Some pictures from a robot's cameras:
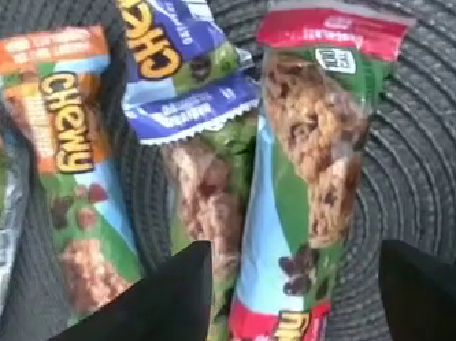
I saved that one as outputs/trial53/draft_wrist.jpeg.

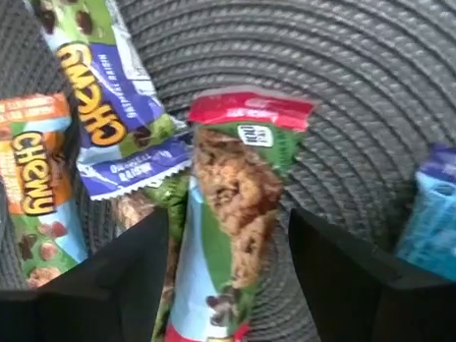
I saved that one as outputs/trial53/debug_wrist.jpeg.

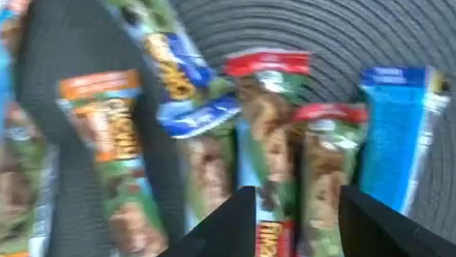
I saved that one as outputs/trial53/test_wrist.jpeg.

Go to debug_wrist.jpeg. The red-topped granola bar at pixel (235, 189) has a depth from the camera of 9.4 cm.
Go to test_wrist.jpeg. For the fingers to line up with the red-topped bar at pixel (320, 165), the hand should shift 1.6 cm to the right.
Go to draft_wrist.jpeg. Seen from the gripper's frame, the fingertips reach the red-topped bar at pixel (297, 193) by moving 0.0 cm to the right, 1.3 cm up and 0.8 cm forward.
